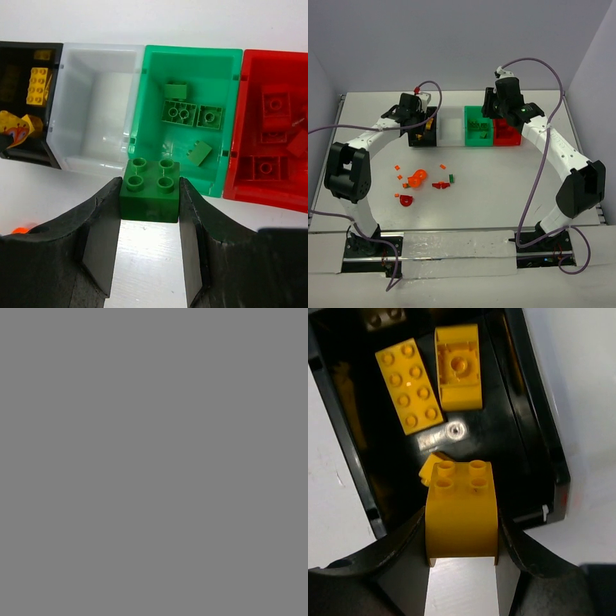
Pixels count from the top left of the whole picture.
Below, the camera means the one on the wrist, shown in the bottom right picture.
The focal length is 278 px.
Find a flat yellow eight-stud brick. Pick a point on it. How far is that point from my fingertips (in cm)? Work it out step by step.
Where the fingertips would meet: at (464, 512), depth ≈ 14.9 cm
Flat yellow eight-stud brick: at (410, 386), depth ≈ 20.5 cm
Ahead = object depth - fingertip depth = 20.5 - 14.9 = 5.6 cm
Right of the fingertips ≈ -4.2 cm
Down from the fingertips ≈ -8.7 cm
Straight-line distance = sqrt(ahead^2 + right^2 + down^2) = sqrt(5.6^2 + (-4.2)^2 + (-8.7)^2) = 11.2 cm
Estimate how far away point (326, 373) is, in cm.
15.1
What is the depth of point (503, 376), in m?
0.218
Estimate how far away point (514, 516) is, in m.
0.194
